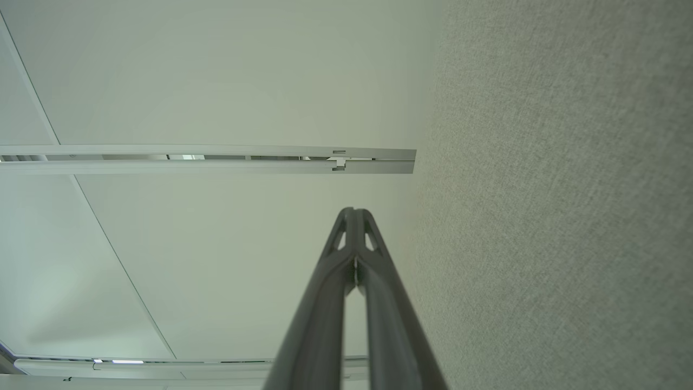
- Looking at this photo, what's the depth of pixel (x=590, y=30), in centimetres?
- around 13.0 centimetres
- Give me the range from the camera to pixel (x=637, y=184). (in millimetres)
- around 111 millimetres
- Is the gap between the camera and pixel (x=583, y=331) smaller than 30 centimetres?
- yes
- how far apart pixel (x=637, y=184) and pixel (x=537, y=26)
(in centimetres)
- around 11.7 centimetres
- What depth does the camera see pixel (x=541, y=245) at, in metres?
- around 0.166 metres
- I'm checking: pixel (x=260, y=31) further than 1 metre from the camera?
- no
